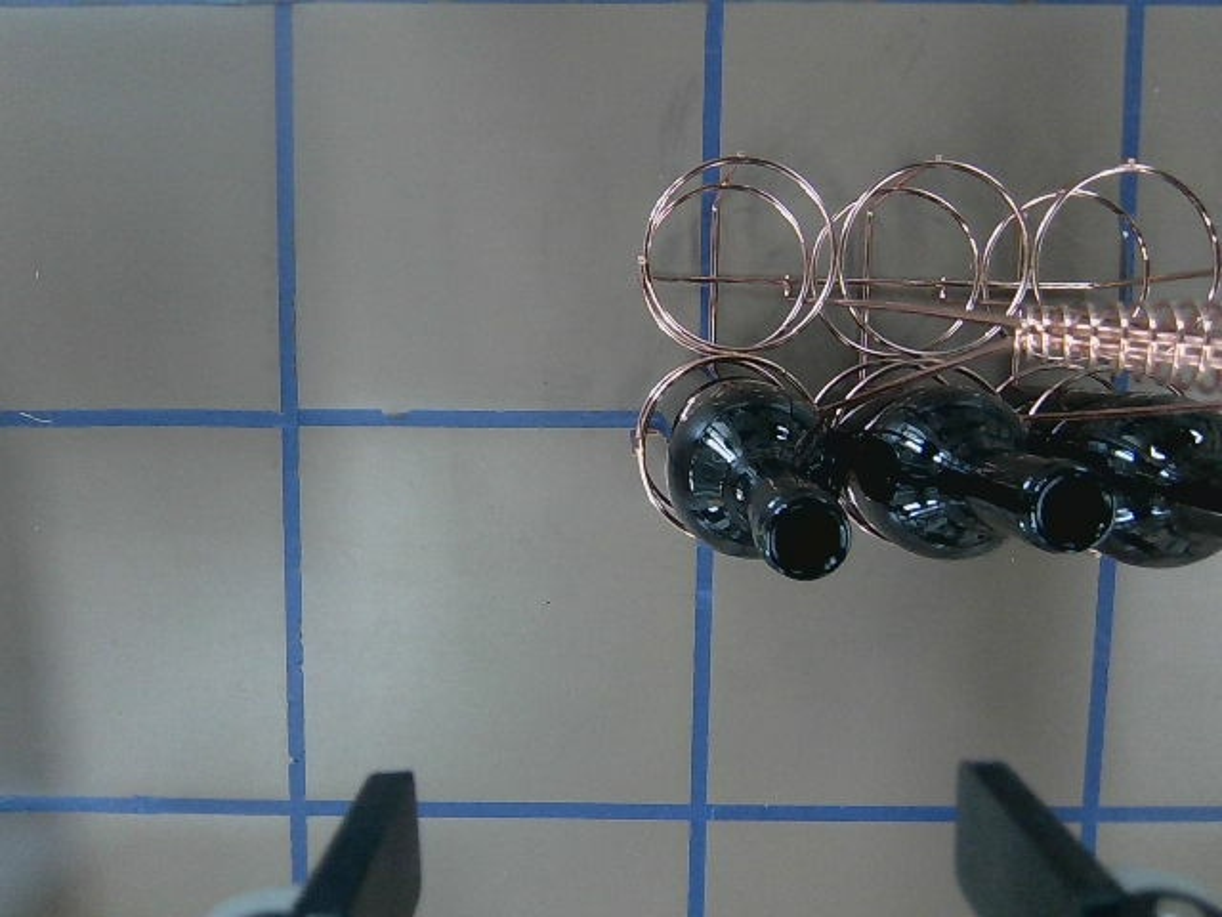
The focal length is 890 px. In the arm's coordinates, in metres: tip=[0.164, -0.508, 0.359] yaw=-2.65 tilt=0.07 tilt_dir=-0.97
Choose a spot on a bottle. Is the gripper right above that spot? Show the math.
Bottle: at (795, 514)
Spot straight below the gripper: (643, 533)
Offset right in the image ≈ 0.042 m
Offset up in the image ≈ 0.036 m
Image right, in the arm's axes = (cos(yaw), sin(yaw)) = (cos(-2.65), sin(-2.65)) = (-0.882, -0.472)
Image up, in the arm's axes = (-sin(yaw), cos(yaw)) = (0.472, -0.882)
Move = offset right × image right + offset up × image up = 0.042 × (-0.882, -0.472) + 0.036 × (0.472, -0.882) = (-0.020, -0.052) m
New position = tip + move = (0.164, -0.508) + (-0.020, -0.052) = (0.144, -0.560) m
Distance to move = √((-0.020)² + (-0.052)²) = 0.056 m
Lined up (within 0.02 m)? 0.056 ≥ 0.02, so no
